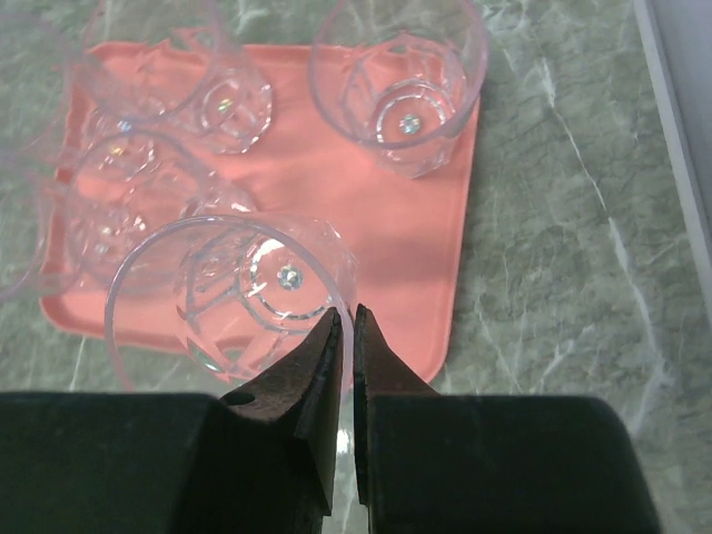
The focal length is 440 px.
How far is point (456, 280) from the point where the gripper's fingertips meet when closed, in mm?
136

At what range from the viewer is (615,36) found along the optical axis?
0.270 meters

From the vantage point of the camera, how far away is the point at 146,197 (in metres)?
0.326

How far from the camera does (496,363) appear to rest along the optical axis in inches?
10.73

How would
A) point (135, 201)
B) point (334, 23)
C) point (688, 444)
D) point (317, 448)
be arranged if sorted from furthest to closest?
point (135, 201) → point (334, 23) → point (688, 444) → point (317, 448)

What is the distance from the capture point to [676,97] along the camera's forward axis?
0.263 meters

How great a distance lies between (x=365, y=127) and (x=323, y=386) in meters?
0.240

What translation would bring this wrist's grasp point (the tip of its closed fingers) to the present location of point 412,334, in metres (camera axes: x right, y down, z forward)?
(0.036, 0.026, 0.130)

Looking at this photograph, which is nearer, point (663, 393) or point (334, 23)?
point (663, 393)

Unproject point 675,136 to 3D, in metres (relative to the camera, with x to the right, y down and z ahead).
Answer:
(0.187, -0.077, 0.260)

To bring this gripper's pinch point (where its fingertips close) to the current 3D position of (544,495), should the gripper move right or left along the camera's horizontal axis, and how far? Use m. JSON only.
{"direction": "right", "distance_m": 0.017}

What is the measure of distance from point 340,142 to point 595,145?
0.531 feet

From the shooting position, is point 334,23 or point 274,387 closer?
point 274,387

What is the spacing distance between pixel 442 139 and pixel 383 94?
0.052m

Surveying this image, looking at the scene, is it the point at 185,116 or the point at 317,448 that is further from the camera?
the point at 185,116

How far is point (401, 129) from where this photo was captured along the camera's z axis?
288 millimetres

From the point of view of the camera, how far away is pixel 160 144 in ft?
1.068

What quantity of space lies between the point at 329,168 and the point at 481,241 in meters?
0.112

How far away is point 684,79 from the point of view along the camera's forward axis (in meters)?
0.265

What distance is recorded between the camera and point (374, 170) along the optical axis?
0.292 metres

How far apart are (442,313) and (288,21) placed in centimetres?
23.4

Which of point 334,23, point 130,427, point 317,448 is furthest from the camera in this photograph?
point 334,23

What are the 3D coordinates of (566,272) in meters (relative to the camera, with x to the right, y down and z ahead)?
(0.124, 0.005, 0.267)

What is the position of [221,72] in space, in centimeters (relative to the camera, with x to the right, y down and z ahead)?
(-10.4, -14.0, 31.8)

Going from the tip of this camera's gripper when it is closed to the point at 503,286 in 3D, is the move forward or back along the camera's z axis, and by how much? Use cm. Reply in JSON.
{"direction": "forward", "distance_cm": 12.5}

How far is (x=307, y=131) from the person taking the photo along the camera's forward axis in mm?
303

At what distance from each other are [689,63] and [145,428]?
0.346m
